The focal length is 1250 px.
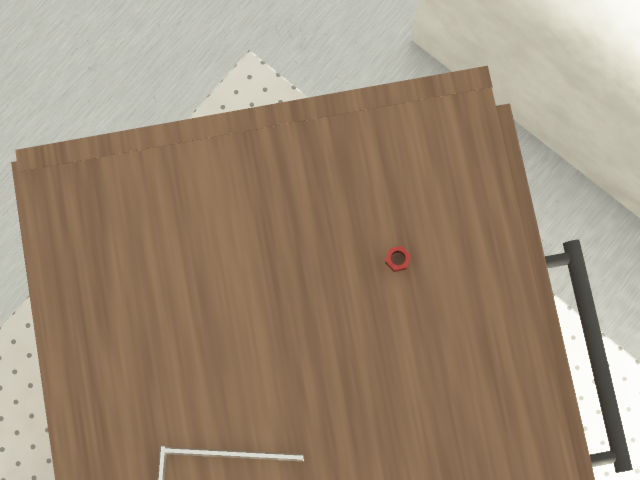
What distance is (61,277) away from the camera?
0.71 meters

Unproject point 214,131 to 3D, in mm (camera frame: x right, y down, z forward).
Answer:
(-62, -64, 732)

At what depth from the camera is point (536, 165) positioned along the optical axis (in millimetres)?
1788

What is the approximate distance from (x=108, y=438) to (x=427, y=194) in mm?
228

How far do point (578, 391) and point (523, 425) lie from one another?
419 millimetres

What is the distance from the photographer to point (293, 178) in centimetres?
72.6

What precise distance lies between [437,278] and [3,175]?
120.0 cm

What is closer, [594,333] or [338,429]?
[338,429]

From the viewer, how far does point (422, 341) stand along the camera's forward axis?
2.317ft

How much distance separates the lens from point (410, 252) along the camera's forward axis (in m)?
0.72

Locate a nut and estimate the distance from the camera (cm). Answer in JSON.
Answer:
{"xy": [394, 266], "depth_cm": 70.8}

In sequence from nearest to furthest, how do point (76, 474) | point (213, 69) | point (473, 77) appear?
point (76, 474) → point (473, 77) → point (213, 69)

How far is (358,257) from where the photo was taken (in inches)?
28.21

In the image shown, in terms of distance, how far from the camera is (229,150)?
73.0 centimetres

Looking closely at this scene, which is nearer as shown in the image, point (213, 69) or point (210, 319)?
point (210, 319)

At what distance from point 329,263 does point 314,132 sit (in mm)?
79

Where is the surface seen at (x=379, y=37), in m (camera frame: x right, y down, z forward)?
(0.087, -0.297, 1.829)

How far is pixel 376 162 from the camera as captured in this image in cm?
72.8
